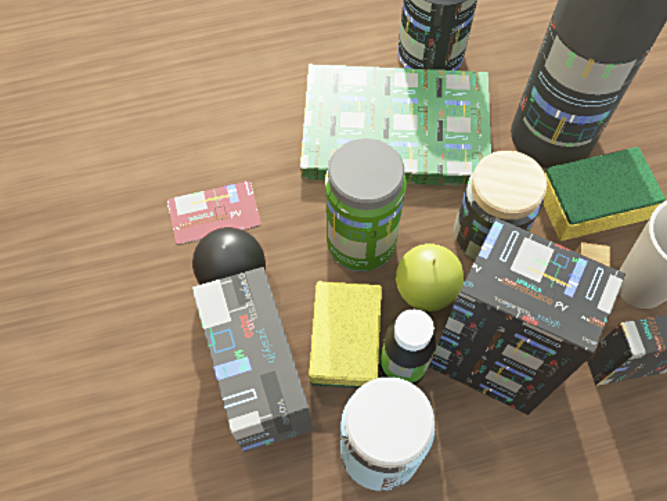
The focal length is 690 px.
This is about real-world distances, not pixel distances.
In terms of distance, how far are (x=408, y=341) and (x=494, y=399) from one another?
0.13 metres

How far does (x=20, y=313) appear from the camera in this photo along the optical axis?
648 mm

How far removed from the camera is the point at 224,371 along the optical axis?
0.54 meters

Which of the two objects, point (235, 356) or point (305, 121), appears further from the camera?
point (305, 121)

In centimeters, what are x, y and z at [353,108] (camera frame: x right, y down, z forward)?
(2.1, -14.7, 73.1)

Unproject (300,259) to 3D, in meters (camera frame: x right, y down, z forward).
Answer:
(-0.032, 0.009, 0.673)

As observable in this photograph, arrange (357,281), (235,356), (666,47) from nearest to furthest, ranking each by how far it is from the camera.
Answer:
1. (235,356)
2. (357,281)
3. (666,47)

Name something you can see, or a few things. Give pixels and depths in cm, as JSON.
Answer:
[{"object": "box", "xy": [525, 317], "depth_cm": 46.1}, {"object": "sponge", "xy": [345, 335], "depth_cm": 60.7}, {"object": "jar", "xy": [385, 433], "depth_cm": 47.7}, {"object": "card", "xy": [213, 212], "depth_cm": 69.6}]

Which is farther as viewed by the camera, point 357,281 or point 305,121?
point 305,121

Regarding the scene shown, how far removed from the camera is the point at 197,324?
0.64 meters

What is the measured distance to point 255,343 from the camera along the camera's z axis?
0.55 metres

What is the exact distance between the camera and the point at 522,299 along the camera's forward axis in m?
0.47

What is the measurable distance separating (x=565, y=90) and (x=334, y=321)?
0.955 ft

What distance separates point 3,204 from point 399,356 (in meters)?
0.44

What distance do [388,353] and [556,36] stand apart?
305mm

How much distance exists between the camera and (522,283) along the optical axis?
1.550 feet

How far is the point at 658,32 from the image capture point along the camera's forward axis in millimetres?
568

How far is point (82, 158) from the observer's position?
0.73 m
